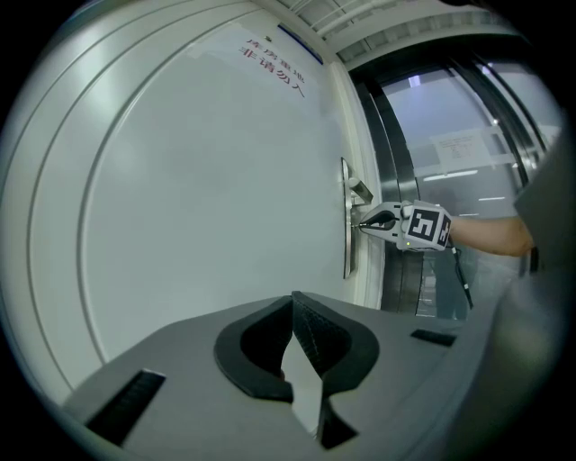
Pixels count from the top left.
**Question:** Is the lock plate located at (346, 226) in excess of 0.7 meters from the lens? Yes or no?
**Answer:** no

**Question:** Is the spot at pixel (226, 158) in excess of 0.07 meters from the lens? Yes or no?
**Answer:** yes

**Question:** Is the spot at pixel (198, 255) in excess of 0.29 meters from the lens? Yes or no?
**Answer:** no

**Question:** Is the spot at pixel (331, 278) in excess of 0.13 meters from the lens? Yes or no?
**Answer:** yes

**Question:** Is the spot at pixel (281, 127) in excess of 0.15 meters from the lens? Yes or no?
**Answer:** yes

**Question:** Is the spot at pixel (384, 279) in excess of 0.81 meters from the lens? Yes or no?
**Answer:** no

